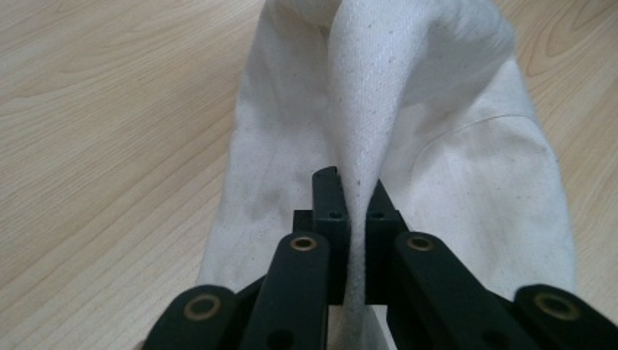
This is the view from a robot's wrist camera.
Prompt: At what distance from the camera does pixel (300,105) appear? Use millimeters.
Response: approx. 194 mm

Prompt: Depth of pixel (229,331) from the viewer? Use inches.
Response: approx. 2.1 in

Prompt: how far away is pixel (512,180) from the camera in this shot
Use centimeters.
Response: approx. 17.6 cm

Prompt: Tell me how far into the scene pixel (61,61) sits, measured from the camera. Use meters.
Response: approx. 0.217 m

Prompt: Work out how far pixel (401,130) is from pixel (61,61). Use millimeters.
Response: approx. 234 mm

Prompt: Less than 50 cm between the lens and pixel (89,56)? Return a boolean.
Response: true

